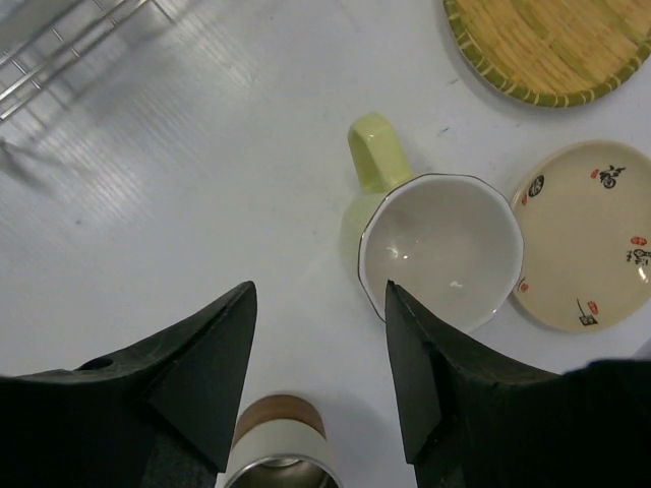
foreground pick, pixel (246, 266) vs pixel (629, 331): pixel (246, 266)
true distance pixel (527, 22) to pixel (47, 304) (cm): 39.7
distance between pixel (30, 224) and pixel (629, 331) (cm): 48.1
